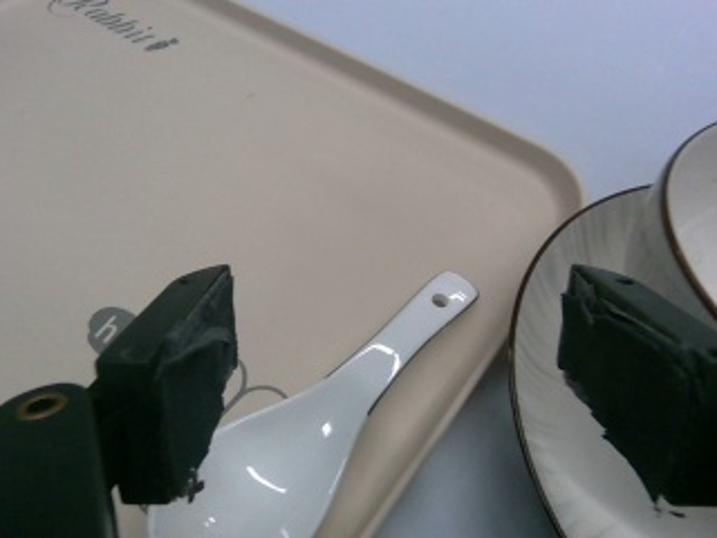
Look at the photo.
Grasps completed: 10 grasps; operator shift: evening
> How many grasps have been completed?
10 grasps have been completed.
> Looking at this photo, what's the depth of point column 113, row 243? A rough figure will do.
21 cm
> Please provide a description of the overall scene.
A beige tray with printed grey designs rests on a pale surface, and a glossy white spoon lies on it. To the right are white dishes with dark rims, one above the other. Two dark, worn gripper jaws extend into the view from the left and the right.
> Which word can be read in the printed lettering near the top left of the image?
Rabbit
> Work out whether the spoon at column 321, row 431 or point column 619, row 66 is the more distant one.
Point column 619, row 66
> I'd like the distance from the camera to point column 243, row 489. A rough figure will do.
14 cm
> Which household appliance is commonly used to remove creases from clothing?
An iron
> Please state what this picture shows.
The picture shows a white spoon on a beige tray beside white dishes, with the dark jaws of a gripper in the foreground.
